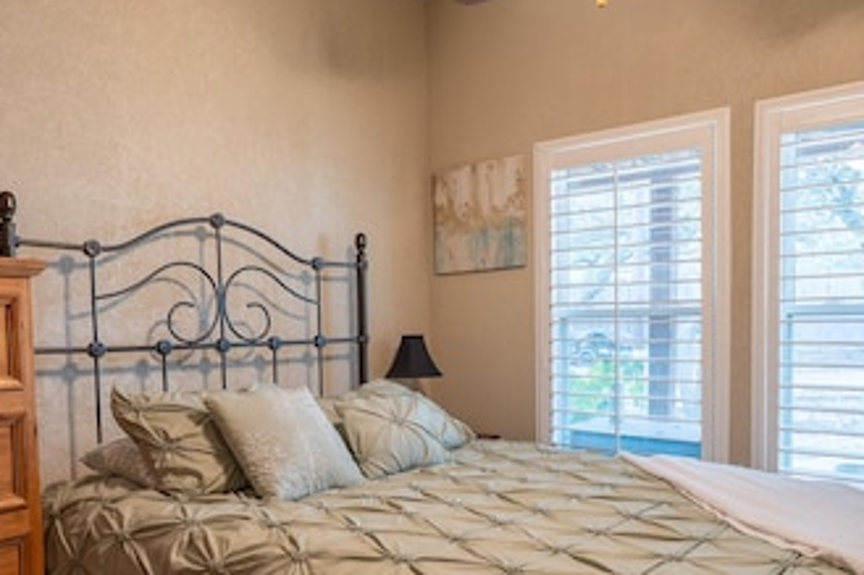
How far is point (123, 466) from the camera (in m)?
2.269
